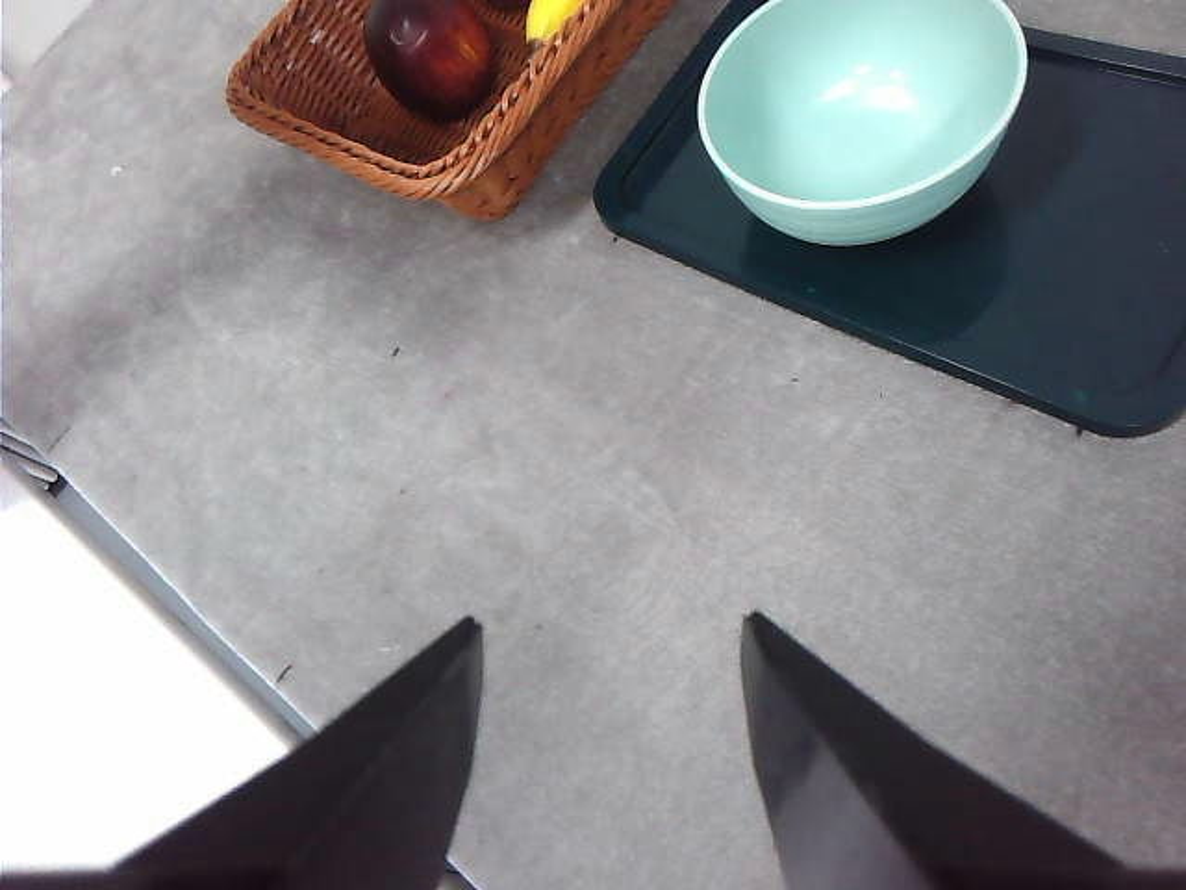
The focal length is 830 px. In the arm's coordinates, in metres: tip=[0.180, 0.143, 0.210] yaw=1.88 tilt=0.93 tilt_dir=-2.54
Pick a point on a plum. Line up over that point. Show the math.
Plum: pixel (430, 52)
Where the gripper would land: (806, 793)
Error right in the picture ≈ -0.141 m
Error up in the picture ≈ 0.342 m
Picture right, in the arm's axes = (cos(yaw), sin(yaw)) = (cos(1.88), sin(1.88)) = (-0.304, 0.953)
Picture up, in the arm's axes = (-sin(yaw), cos(yaw)) = (-0.953, -0.304)
Move = error right · picture right + error up · picture up = -0.141 · (-0.304, 0.953) + 0.342 · (-0.953, -0.304) = (-0.283, -0.238) m
Goal = tip + move = (0.180, 0.143) + (-0.283, -0.238) = (-0.103, -0.095) m
Distance to move = √((-0.283)² + (-0.238)²) = 0.370 m
Lined up to begin with (within 0.02 m)? 0.370 ≥ 0.02, so no
